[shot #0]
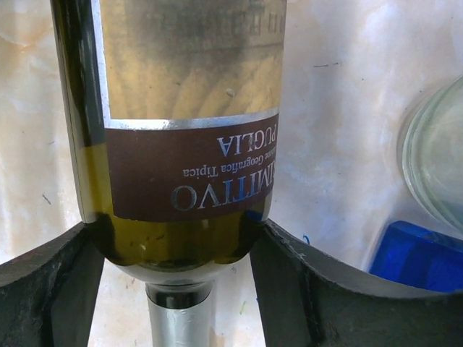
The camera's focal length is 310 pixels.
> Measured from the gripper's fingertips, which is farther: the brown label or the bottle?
the bottle
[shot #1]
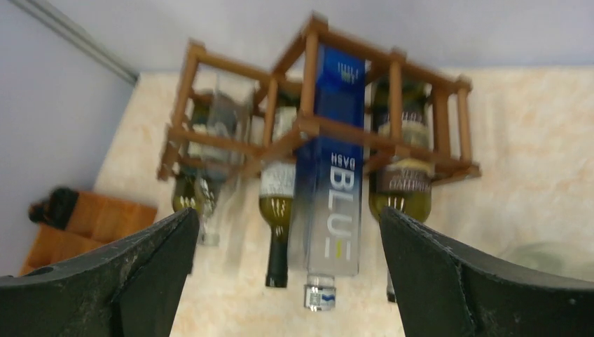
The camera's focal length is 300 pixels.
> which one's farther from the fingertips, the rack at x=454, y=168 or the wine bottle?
the rack
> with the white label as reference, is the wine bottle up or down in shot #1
up
